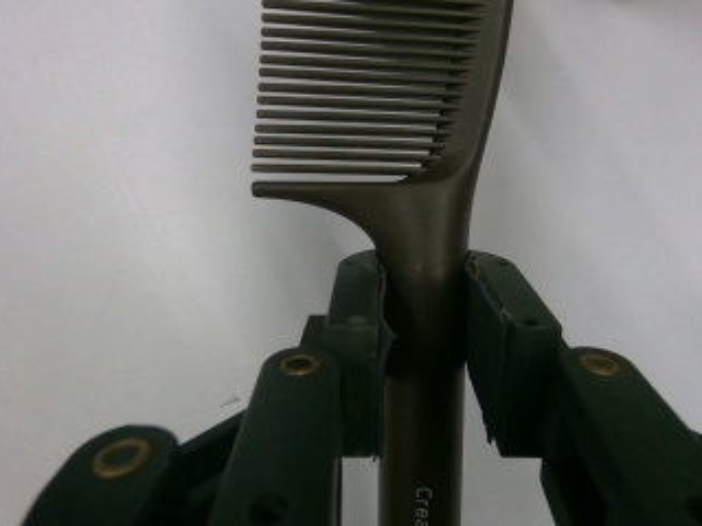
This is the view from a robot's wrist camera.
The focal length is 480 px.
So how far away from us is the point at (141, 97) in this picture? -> Around 6.2 inches.
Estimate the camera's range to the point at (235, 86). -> Around 6.2 inches.
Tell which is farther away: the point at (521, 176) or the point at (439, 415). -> The point at (521, 176).
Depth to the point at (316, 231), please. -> Around 6.0 inches.
